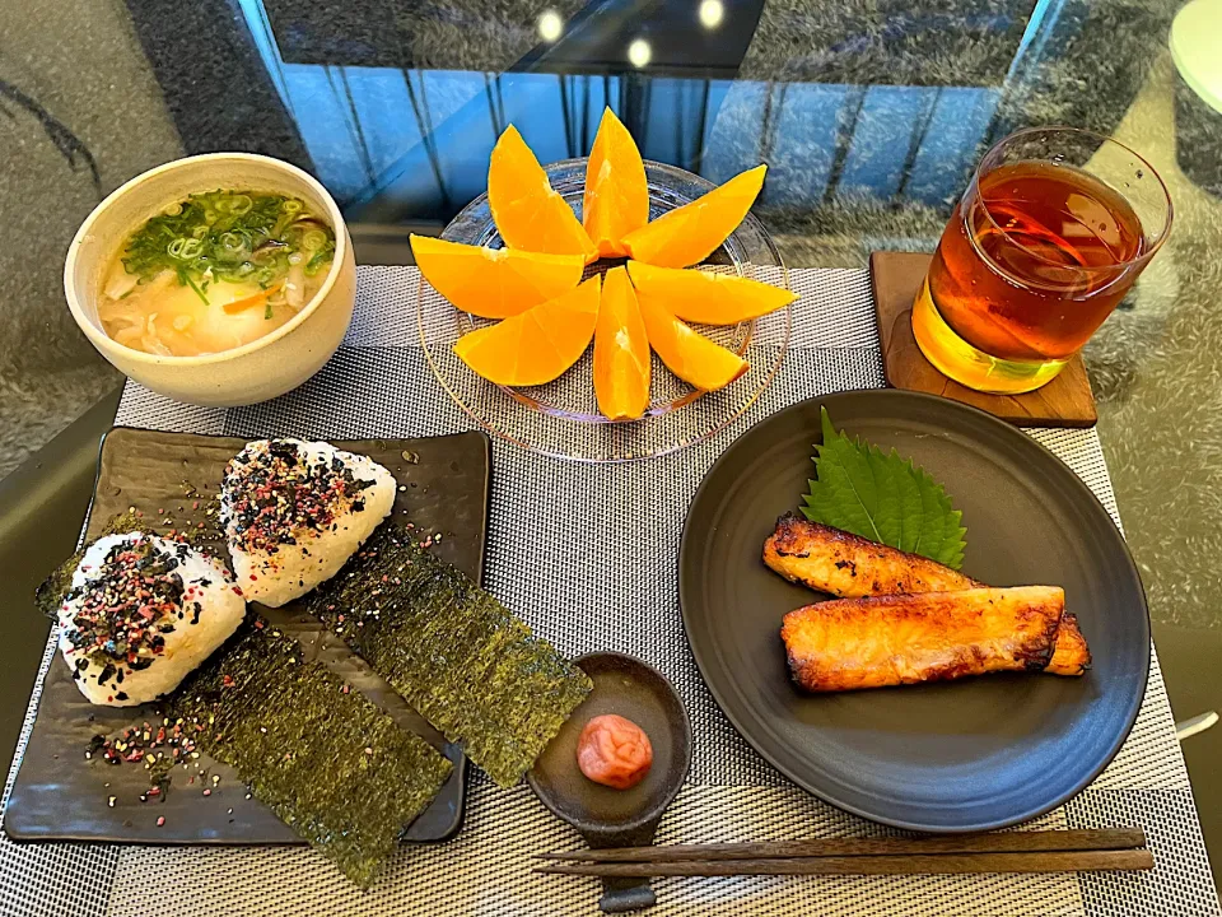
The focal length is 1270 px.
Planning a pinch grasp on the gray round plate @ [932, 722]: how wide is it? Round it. I'd say 18cm.
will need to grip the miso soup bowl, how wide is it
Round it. Close to 11cm.
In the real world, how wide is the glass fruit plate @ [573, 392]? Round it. Around 15cm across.
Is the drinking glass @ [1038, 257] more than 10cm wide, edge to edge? Nope.
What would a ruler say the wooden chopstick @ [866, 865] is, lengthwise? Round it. I'd guess 21cm.
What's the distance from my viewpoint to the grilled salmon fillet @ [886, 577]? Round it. Around 48cm.
